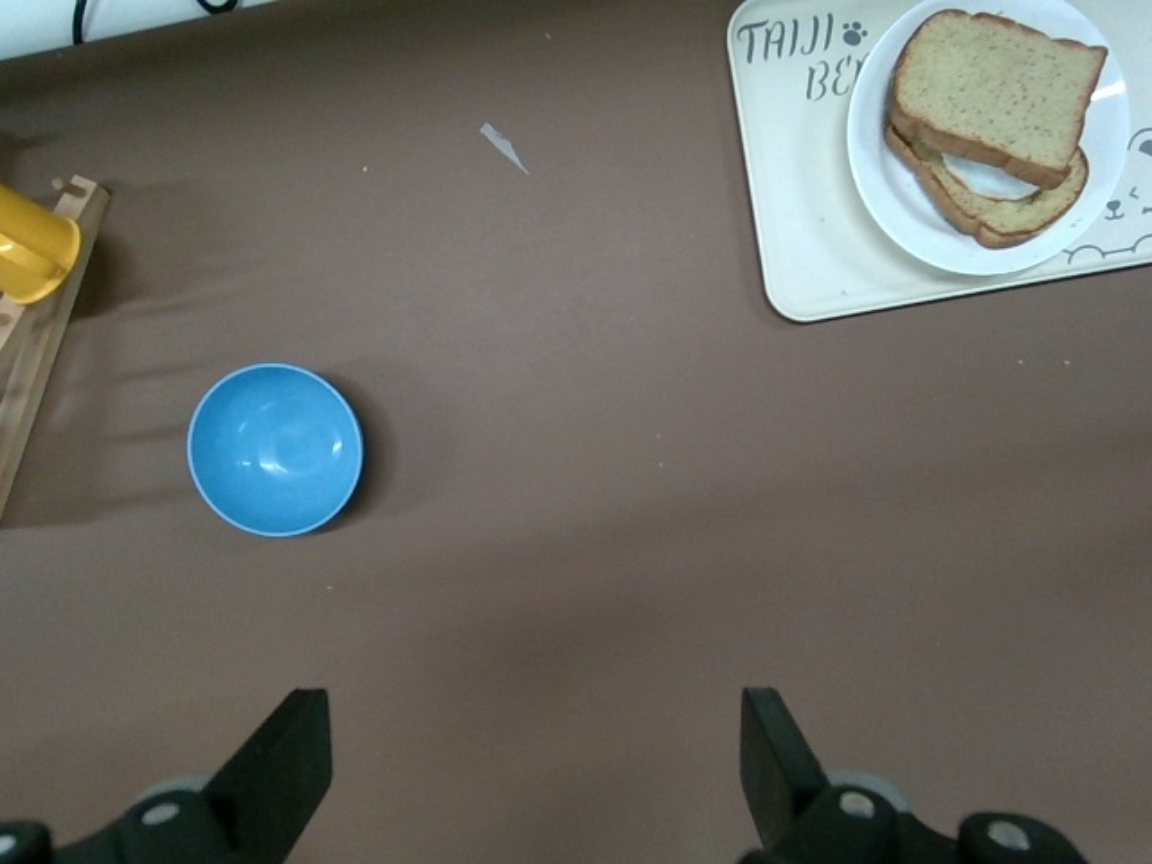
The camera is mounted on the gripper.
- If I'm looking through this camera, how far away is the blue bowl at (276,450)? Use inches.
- Roughly 22.8 in from the viewpoint.
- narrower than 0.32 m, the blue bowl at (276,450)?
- yes
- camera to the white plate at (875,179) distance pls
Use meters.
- 0.565 m.
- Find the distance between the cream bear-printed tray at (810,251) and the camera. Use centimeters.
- Roughly 58.1 cm.
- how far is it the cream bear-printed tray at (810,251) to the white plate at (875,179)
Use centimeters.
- Roughly 7.5 cm.
